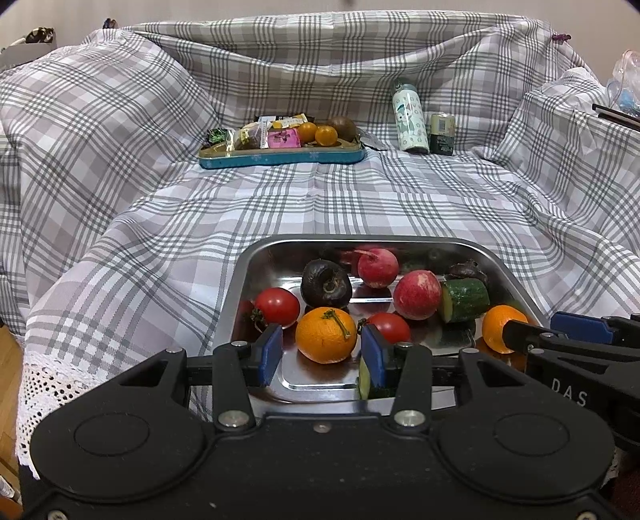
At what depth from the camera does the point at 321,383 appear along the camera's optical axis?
0.191 m

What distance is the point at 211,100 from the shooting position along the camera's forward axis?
1.920ft

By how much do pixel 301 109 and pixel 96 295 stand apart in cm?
62.7

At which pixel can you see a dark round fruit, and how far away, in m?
(326,283), 0.235 m

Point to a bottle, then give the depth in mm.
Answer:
(409,116), 557 mm

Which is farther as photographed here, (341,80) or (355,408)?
(341,80)

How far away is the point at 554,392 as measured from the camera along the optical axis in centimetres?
5.6

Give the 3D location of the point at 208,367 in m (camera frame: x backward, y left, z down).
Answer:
(-0.090, 0.039, 0.036)

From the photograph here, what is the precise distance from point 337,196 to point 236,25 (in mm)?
472

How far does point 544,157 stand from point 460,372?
57.0 cm

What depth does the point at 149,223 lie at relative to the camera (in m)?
0.310

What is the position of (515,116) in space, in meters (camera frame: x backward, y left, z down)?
(-0.511, -0.433, -0.325)

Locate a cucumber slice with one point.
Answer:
[364, 384]

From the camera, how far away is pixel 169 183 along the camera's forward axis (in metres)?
0.445

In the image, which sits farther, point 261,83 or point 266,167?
point 261,83

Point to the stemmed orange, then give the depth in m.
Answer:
[326,335], 0.188 m

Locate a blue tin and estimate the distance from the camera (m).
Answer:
[280,157], 0.477 m

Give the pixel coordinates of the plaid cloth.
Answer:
[320, 208]

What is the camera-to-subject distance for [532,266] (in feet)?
0.935

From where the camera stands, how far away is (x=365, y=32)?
49.8 centimetres

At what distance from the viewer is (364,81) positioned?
574 mm

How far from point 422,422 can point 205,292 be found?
22.2cm

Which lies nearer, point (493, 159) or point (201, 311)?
point (201, 311)
